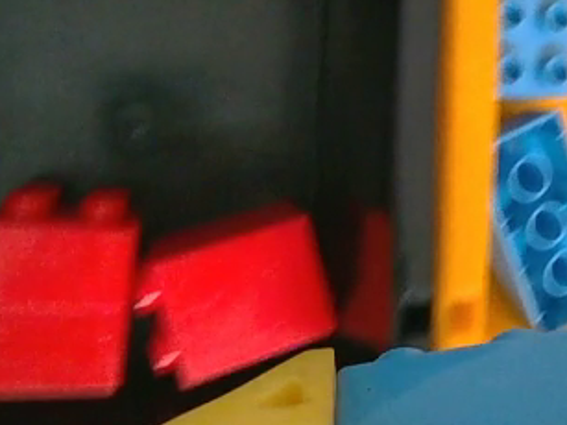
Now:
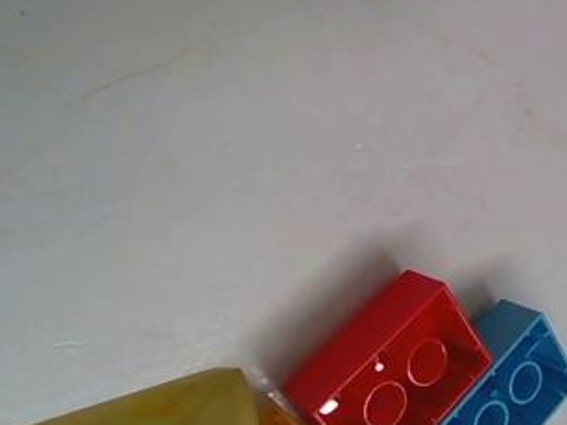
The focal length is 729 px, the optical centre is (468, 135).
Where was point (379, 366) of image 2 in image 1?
out of view
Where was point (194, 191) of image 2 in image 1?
out of view
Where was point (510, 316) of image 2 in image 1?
out of view
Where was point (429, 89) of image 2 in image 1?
out of view
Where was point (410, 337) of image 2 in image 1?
out of view
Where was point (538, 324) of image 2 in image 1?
out of view
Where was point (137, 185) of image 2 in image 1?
out of view
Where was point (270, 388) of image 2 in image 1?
out of view
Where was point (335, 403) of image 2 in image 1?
out of view
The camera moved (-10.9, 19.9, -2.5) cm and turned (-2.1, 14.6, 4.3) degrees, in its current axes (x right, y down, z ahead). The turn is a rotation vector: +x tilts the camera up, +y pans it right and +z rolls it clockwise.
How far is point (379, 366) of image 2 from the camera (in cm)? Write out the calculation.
Same point in image 1: out of view, so can't triangulate
Depth by eye ≈ 19.0 cm
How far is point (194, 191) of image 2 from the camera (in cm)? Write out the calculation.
Same point in image 1: out of view, so can't triangulate
Depth by eye ≈ 17.8 cm
